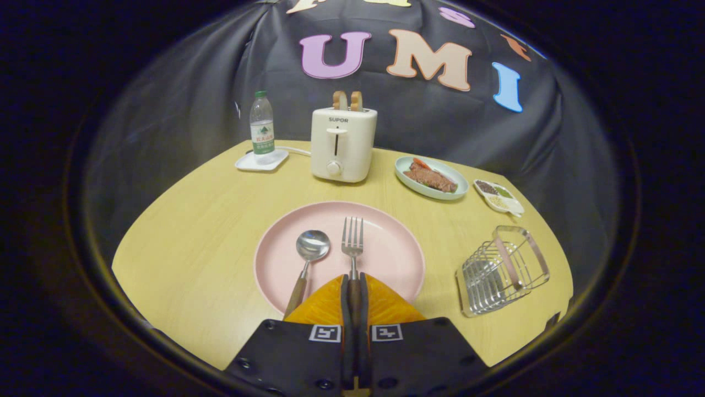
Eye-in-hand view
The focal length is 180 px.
What depth would a depth sensor at the camera report for the spoon at <308, 256> (cm)? Round it. Tell me briefly.
Answer: About 22 cm from the camera.
What depth would a depth sensor at the camera report for the pink plate at <396, 258> (cm)? Round it. Tell me briefly.
Answer: About 23 cm from the camera.
What depth would a depth sensor at the camera report for the white toaster at <342, 145> (cm)? Round it. Tell me briefly.
Answer: About 33 cm from the camera.
What depth would a depth sensor at the camera report for the small white tray at <261, 160> (cm)? Round it. Tell me briefly.
Answer: About 43 cm from the camera.
What depth would a depth sensor at the camera report for point <350, 185> (cm)? Round it. Tell me briefly.
Answer: About 40 cm from the camera.
What depth would a depth sensor at the camera report for point <294, 213> (cm)? Round it. Tell me briefly.
Answer: About 26 cm from the camera.
